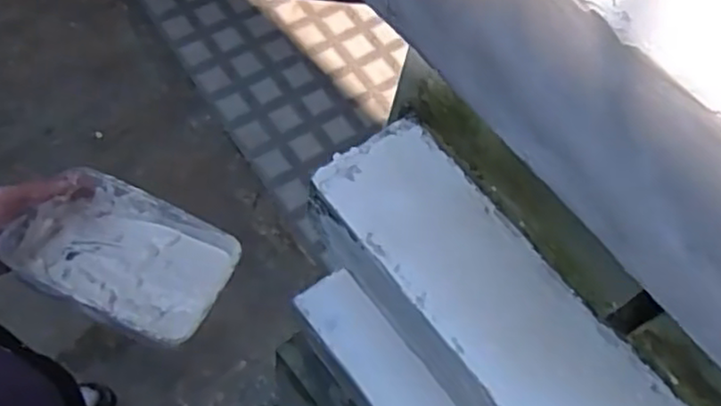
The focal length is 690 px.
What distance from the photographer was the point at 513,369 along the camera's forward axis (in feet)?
1.403

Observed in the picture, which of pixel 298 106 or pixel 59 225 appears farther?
pixel 298 106

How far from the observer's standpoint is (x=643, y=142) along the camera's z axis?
0.195m

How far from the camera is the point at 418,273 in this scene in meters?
0.445

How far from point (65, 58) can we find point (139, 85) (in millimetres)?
198

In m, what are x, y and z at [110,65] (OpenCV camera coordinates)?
(-0.650, -0.358, 1.769)

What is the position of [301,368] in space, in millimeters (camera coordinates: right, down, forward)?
(-81, 227, 953)

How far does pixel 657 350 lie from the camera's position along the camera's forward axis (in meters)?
0.415

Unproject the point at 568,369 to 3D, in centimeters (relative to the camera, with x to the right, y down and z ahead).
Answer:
(12.9, 10.3, 43.0)

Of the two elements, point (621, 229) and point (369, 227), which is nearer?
point (621, 229)

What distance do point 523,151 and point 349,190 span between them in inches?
8.91

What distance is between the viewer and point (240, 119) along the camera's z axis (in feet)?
5.757

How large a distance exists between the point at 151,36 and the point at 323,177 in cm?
151.2

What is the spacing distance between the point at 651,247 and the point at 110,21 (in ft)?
5.984

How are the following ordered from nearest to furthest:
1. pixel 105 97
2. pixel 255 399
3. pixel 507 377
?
pixel 507 377 → pixel 255 399 → pixel 105 97

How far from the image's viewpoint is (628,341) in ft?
1.428

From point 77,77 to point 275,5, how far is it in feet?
1.854

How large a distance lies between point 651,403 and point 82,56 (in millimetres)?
1686

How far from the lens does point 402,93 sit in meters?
0.485

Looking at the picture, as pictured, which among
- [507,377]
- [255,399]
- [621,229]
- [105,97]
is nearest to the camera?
[621,229]

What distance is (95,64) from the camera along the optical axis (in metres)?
1.762

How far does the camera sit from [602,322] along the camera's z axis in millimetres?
441

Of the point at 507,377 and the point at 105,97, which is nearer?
the point at 507,377
